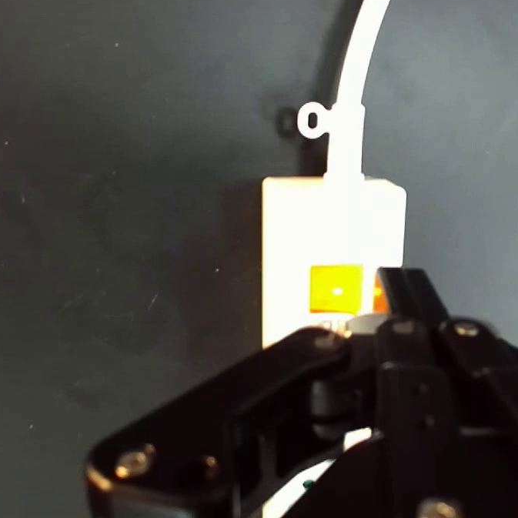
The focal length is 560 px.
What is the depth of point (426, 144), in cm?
24.8
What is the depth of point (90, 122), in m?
0.221
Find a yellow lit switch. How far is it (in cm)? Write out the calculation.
Location: (336, 289)
Opposite edges: (309, 288), (362, 289)
Span in the image = sqrt((362 - 309)**2 + (289 - 288)**2) = 53 px
True span ~ 1.9 cm
Distance = focal length * true span / span in the image = 560 * 1.9 / 53 = 20.1 cm
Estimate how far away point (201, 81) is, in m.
0.225
